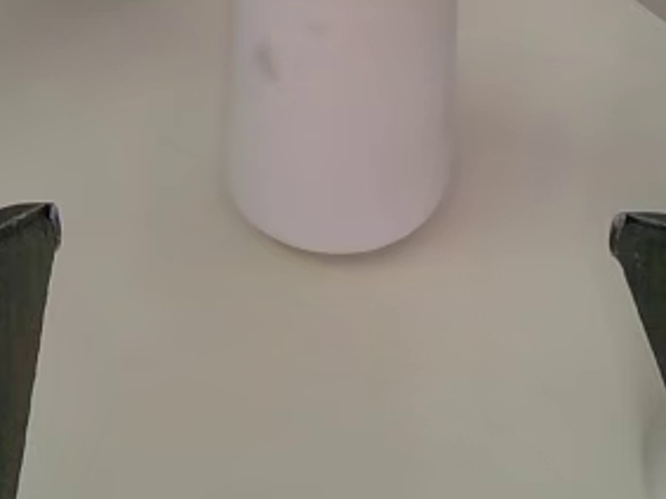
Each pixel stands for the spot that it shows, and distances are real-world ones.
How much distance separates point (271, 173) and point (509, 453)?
4.39 inches

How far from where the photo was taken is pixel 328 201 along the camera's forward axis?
0.299 meters

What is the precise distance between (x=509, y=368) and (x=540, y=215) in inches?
2.51

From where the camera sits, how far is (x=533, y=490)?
0.940 feet

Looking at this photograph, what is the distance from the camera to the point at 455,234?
0.336 m

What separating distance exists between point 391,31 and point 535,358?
0.397 feet

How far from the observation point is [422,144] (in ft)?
0.965

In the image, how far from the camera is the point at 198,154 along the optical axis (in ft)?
1.145

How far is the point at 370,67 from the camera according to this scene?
0.852ft

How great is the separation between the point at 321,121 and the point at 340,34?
0.032 meters

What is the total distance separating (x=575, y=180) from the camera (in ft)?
1.164

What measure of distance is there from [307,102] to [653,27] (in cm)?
21.0

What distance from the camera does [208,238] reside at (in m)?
0.327

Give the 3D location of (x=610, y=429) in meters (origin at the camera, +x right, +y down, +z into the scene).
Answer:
(0.084, 0.054, 0.299)

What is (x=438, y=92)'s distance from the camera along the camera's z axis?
286mm

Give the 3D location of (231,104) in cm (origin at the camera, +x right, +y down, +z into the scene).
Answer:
(-3.2, -4.6, 29.4)

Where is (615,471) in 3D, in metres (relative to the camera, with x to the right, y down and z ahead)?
(0.083, 0.065, 0.292)

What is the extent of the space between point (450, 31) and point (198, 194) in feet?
0.370
